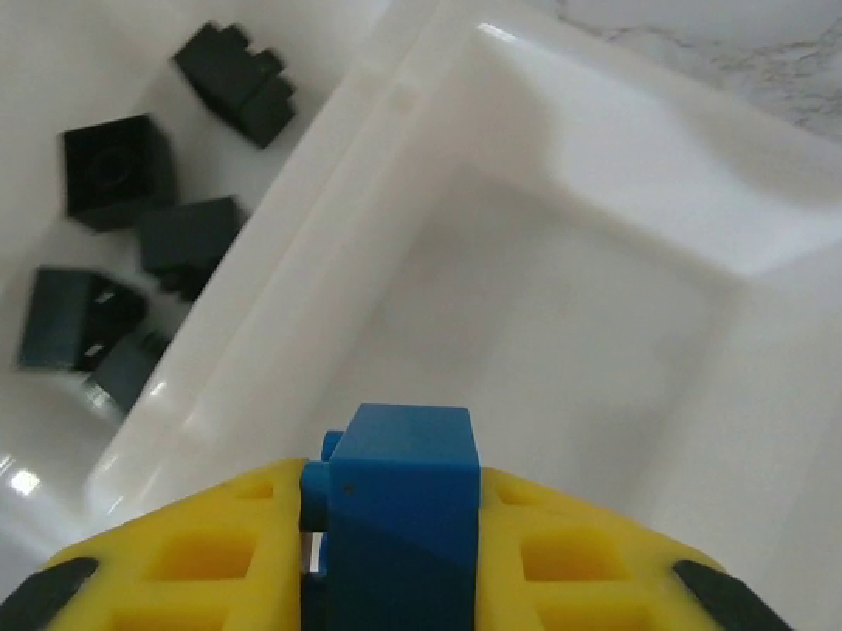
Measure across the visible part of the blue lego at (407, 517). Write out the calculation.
Actual size ≈ 2.2 cm
Edges: (300, 517), (478, 517)
Apparent size = 478 - 300 = 178 px
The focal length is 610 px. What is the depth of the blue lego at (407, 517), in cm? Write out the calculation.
Depth = focal length * actual size / apparent size = 610 * 2.2 / 178 = 7.5 cm
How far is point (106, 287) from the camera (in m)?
0.188
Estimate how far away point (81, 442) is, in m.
0.204
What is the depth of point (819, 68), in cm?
22.0
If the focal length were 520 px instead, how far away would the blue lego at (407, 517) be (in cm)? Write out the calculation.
Depth = focal length * actual size / apparent size = 520 * 2.2 / 178 = 6.4 cm
